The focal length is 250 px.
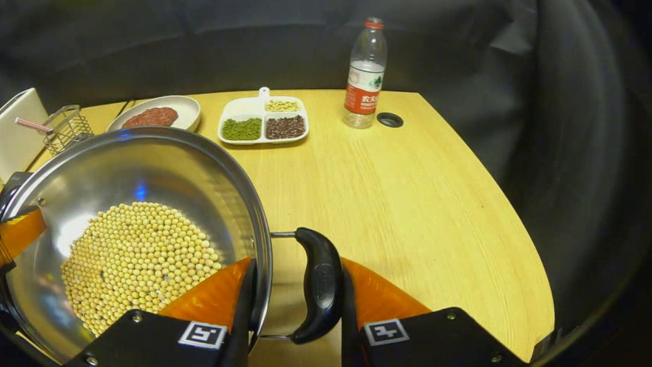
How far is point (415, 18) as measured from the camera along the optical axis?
41.1 cm

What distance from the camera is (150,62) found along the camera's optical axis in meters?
0.407

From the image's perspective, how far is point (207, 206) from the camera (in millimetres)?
187

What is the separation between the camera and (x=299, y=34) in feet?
1.415

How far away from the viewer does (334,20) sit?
414 millimetres

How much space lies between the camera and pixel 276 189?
0.328 m

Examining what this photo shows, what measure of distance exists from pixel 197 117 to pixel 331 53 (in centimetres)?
32.4

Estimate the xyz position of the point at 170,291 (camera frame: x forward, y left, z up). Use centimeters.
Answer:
(14.8, 11.4, -10.0)

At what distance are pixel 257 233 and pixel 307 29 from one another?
1.604ft

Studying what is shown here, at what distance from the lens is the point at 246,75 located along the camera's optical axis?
1.614 feet

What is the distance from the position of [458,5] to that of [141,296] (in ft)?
2.532

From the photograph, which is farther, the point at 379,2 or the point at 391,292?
the point at 379,2

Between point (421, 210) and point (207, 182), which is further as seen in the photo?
point (421, 210)

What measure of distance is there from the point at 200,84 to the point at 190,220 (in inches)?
18.00

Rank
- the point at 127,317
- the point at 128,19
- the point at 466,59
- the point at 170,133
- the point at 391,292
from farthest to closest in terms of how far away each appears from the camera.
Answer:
the point at 466,59 → the point at 128,19 → the point at 170,133 → the point at 391,292 → the point at 127,317

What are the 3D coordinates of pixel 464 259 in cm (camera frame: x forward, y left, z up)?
(26.0, -17.2, -10.9)

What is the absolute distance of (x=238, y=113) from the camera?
1.404 feet

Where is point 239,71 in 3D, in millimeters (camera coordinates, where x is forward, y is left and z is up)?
(481, 189, 285)

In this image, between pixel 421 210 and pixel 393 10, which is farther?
pixel 393 10

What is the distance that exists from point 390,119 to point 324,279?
42.6 centimetres

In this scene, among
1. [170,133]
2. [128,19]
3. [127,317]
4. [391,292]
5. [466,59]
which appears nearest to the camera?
[127,317]

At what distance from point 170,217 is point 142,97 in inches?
20.60

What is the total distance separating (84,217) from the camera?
16.2 centimetres
